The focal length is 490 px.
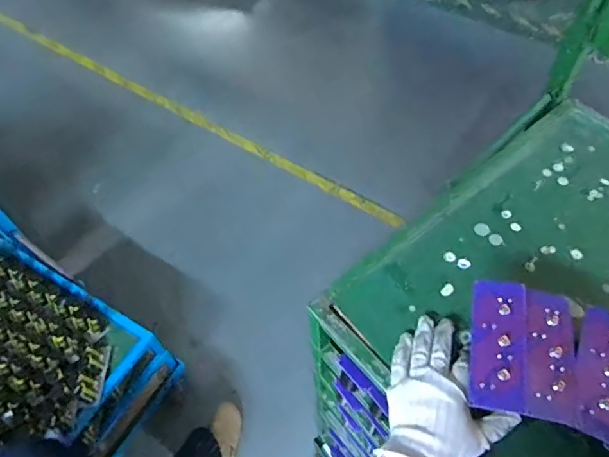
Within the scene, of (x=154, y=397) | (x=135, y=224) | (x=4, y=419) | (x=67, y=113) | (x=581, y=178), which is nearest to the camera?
(x=581, y=178)

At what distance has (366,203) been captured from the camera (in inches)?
72.43

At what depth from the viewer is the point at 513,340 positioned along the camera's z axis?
0.519m

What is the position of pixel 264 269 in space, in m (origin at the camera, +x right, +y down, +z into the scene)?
(-0.155, 0.157, 1.920)

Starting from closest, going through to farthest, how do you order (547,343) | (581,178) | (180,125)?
(547,343)
(581,178)
(180,125)

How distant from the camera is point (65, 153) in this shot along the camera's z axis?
6.812ft

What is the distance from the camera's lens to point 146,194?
6.219 feet

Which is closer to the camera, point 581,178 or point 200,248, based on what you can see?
point 581,178

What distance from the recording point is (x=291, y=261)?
1.937 metres

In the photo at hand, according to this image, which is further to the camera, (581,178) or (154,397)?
(154,397)

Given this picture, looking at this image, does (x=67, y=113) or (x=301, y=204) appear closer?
(x=301, y=204)

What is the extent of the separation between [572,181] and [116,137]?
184.8 centimetres

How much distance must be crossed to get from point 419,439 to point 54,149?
2.056 metres

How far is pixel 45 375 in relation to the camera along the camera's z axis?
3.788 ft

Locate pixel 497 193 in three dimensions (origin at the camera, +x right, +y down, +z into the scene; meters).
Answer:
(0.273, -0.050, 0.690)

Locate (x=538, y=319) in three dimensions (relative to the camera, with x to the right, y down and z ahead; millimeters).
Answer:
(253, 98, 531)

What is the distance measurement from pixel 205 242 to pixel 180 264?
0.124 m

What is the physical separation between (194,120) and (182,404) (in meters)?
1.167

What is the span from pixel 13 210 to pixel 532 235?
5.952ft

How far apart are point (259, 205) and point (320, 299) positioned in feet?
4.458

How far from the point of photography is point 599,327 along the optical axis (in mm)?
530

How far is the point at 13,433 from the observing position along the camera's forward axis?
1.102 meters

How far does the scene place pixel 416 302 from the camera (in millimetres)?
607
